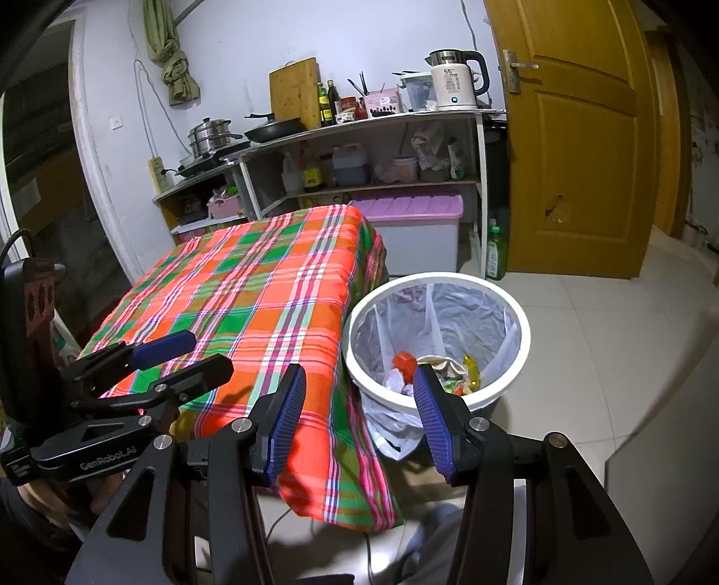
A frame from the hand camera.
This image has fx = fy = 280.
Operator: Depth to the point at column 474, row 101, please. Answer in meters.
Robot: ~0.694 m
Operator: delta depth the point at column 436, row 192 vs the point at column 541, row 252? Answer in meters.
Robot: ~0.178 m
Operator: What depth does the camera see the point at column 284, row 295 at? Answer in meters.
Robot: ~0.375 m
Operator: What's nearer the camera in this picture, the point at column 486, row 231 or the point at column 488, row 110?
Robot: the point at column 488, row 110
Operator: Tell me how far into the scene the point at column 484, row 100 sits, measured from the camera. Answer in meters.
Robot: ~0.932 m
